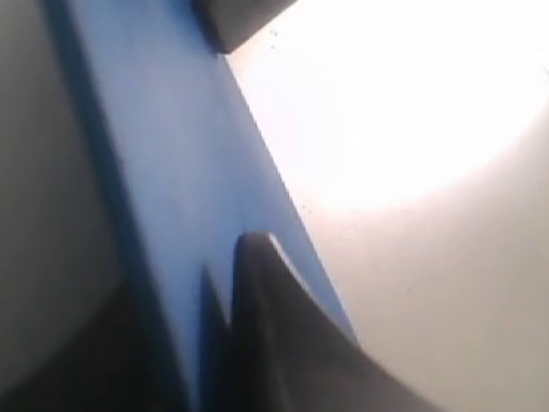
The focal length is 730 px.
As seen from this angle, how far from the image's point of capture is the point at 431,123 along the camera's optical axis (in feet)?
1.473

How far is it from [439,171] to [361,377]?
0.356 m

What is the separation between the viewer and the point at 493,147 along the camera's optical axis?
51.8 cm

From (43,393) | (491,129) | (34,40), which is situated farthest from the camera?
(491,129)

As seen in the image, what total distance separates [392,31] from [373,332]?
24.9 cm

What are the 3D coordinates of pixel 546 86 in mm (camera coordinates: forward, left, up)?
(754, -274, 122)

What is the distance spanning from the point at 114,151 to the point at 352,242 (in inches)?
9.23

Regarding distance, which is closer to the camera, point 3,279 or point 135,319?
point 135,319

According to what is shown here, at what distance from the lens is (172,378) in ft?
0.272

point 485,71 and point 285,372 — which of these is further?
point 485,71

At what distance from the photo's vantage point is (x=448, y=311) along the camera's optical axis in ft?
1.143

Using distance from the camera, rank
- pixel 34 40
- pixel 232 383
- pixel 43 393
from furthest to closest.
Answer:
pixel 34 40 > pixel 232 383 > pixel 43 393

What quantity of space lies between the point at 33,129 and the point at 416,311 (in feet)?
0.620

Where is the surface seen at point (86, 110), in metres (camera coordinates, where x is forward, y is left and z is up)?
(0.083, 0.022, 0.011)

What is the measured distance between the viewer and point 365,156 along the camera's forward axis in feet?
1.176

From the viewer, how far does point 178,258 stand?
97mm

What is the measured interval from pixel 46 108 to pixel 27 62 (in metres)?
0.016

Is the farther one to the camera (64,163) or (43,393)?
(64,163)

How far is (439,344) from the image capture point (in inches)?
12.90

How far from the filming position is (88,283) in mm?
195

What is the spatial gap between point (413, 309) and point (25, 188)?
188 mm

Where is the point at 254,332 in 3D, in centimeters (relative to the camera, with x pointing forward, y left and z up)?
(9.7, 0.3, -1.6)

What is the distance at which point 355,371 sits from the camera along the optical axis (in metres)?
0.080
